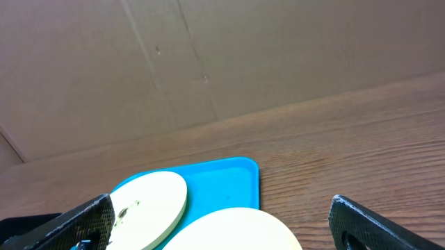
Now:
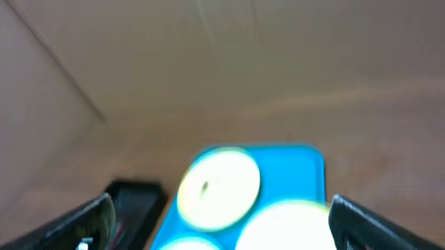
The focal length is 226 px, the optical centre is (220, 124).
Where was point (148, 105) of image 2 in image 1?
[76, 138]
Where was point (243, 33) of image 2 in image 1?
[177, 52]
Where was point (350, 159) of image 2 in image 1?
[285, 164]
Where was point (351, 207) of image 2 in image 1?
on the gripper
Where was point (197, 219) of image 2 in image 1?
out of view
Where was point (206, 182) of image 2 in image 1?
[126, 209]
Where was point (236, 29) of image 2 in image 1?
[169, 48]
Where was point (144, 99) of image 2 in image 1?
[72, 130]
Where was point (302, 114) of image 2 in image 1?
[238, 131]
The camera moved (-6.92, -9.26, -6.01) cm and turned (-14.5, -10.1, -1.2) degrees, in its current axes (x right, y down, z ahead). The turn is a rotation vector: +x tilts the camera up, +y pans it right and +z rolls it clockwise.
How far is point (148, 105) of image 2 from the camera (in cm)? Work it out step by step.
In image 1: (76, 138)
Lens distortion: small
With the camera's turn undone = (76, 138) rotated by (14.5, 10.1, 1.2) degrees = (125, 79)
Disparity in y = 79 - 105 = -26 px
Pixels from centre = 79 - 124 = -45 px
Depth = (focal length * move down - pixels from centre * move ahead) / disparity = (226 * (-9.26) - (-45) * (-6.01)) / (-26) = (-2092.76 - 270.45) / (-26) = -2363.21 / (-26) = 90.9 cm
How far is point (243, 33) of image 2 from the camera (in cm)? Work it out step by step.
In image 1: (177, 52)
Lens distortion: small
With the camera's turn undone = (177, 52) rotated by (14.5, 10.1, 1.2) degrees = (217, -17)
Disparity in y = -17 - 33 = -50 px
Pixels from centre = -17 - 124 = -141 px
Depth = (focal length * move down - pixels from centre * move ahead) / disparity = (226 * (-9.26) - (-141) * (-6.01)) / (-50) = (-2092.76 - 847.41) / (-50) = -2940.17 / (-50) = 58.8 cm
